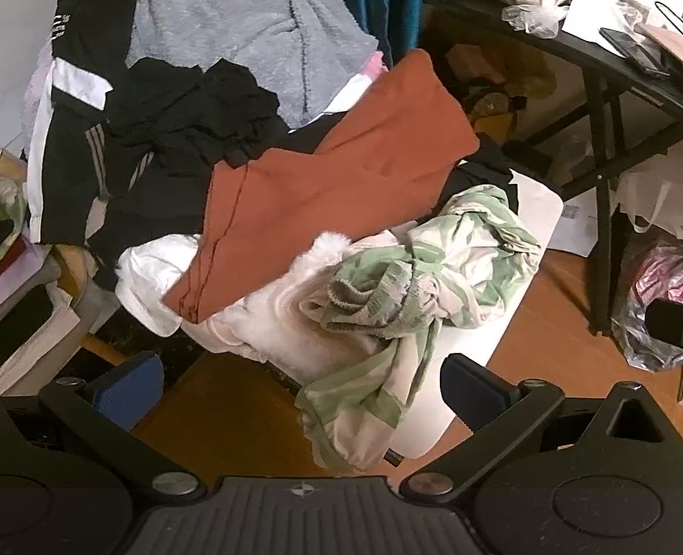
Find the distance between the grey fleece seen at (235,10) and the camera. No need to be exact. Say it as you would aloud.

four hundred eighty-one millimetres

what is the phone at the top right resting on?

the phone is on the dark table.

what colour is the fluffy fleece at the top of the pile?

grey

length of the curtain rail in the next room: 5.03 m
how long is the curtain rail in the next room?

the curtain rail in the next room is 5.03 m long.

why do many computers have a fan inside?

the fan moves air through to keep the parts from overheating.

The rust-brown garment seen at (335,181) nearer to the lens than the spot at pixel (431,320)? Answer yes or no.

no

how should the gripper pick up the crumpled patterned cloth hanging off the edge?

pinch a raised fold and lift slowly so it doesn't drag the other clothes along.

